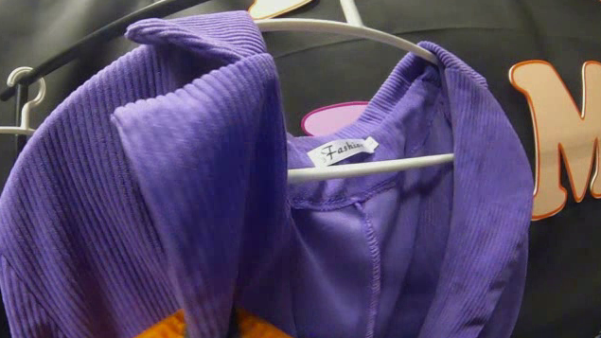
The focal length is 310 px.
Q: How far does the camera sit from point (359, 81)?
a. 53.8 cm b. 30.5 cm
A: a. 53.8 cm
Q: the depth at point (80, 151)?
a. 9.4 cm b. 20.5 cm
A: a. 9.4 cm
Q: Range to point (438, 25)?
a. 88.7 cm b. 47.1 cm c. 25.0 cm d. 167.1 cm
A: b. 47.1 cm
Q: What is the distance between the camera and point (387, 19)?
a. 50.4 cm b. 108.3 cm c. 73.8 cm
A: a. 50.4 cm
